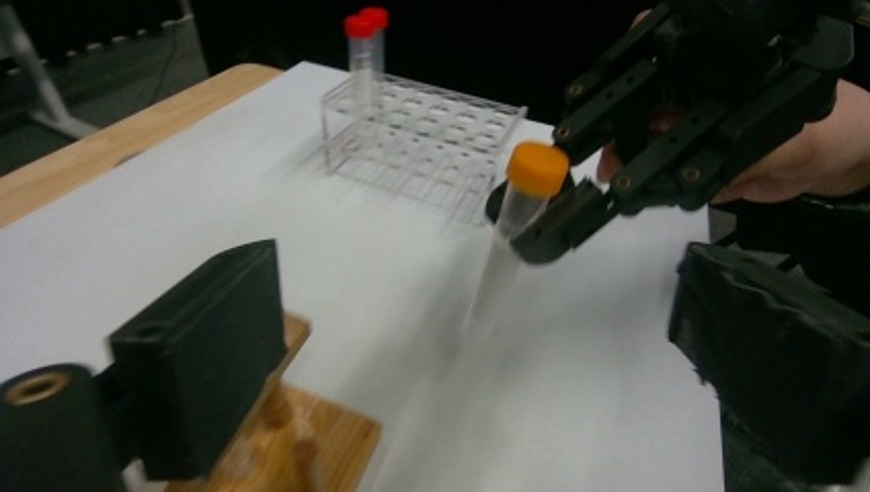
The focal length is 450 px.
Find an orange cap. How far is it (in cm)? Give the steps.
Location: (538, 165)
Opposite edges: (511, 156), (562, 182)
Apparent size = √((562 - 511)² + (182 - 156)²) = 57 px
True size ≈ 2.1 cm
Distance = focal length · true size / apparent size = 450 · 2.1 / 57 = 16.6 cm
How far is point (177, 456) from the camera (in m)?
0.066
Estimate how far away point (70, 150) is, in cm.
43.5
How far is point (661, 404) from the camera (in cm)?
26.6
